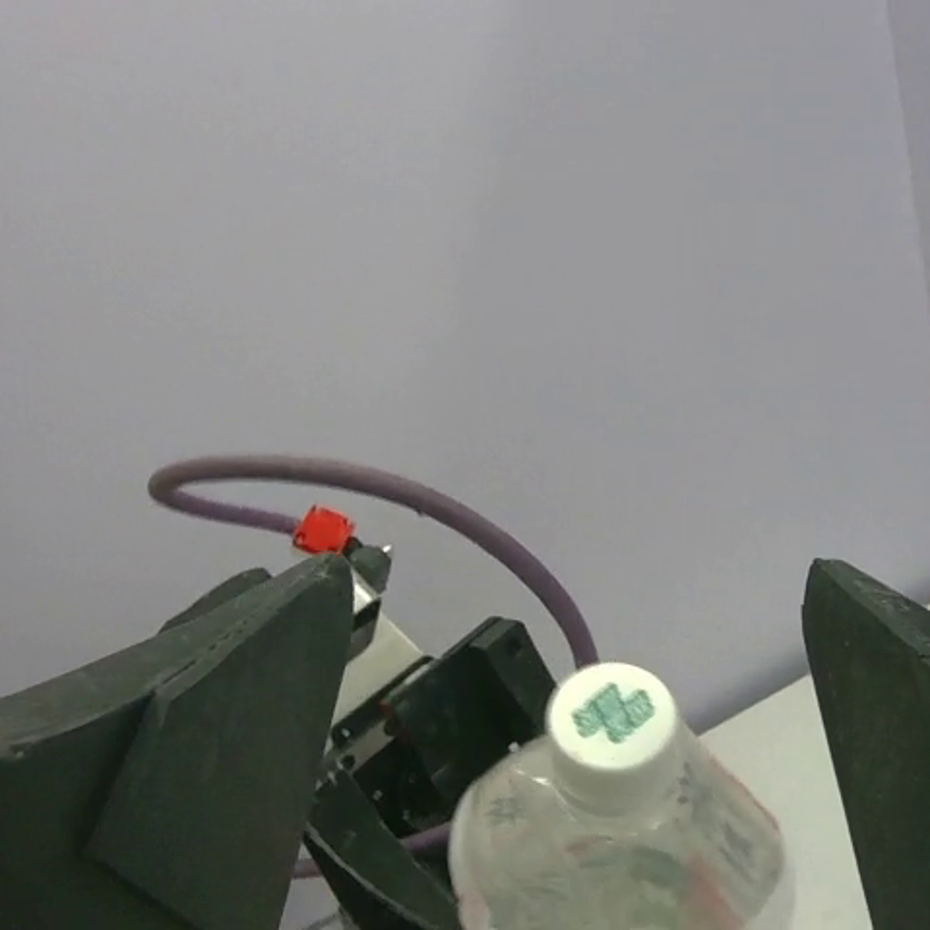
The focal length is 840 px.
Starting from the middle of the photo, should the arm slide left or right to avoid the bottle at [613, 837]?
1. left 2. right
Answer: 1
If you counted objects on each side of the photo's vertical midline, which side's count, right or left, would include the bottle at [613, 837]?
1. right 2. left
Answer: 1
